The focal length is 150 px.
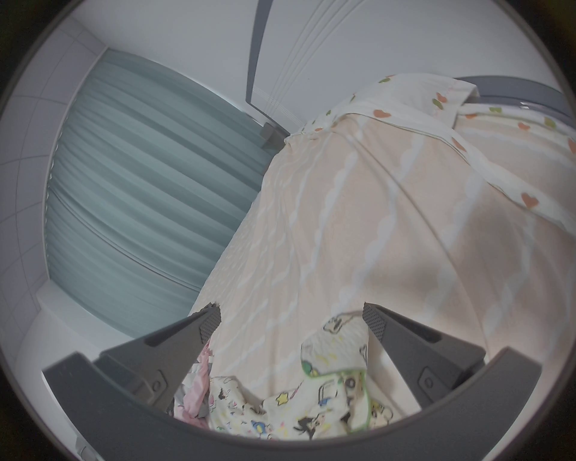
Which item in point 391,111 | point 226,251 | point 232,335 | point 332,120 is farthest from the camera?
point 226,251

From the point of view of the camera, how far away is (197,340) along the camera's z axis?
0.202 ft

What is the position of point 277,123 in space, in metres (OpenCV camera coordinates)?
(-0.067, -0.725, 0.921)

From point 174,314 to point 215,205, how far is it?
152.5cm

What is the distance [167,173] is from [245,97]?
2.912 ft

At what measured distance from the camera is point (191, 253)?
136.6cm

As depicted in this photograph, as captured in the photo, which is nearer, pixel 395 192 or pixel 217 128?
pixel 395 192

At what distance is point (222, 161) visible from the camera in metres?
1.225

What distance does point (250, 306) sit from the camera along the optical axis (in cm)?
38.5

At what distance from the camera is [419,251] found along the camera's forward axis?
11.6cm

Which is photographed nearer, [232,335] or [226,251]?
[232,335]

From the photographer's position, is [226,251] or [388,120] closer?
[388,120]

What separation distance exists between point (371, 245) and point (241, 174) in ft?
4.525

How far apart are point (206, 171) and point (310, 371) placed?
143.5 centimetres

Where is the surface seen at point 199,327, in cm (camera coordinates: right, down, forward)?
(-4.5, 5.0, 6.5)

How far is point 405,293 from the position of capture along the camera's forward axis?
4.62 inches

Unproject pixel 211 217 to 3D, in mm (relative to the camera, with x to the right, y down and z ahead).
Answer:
(-694, -119, 1323)

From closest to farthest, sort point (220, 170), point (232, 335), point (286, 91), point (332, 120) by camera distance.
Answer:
1. point (332, 120)
2. point (232, 335)
3. point (286, 91)
4. point (220, 170)

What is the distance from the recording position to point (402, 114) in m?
0.139

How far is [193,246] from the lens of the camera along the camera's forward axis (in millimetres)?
1353

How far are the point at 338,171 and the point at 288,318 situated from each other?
0.802 ft

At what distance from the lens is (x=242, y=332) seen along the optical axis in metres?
0.352

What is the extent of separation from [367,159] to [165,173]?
1.507m
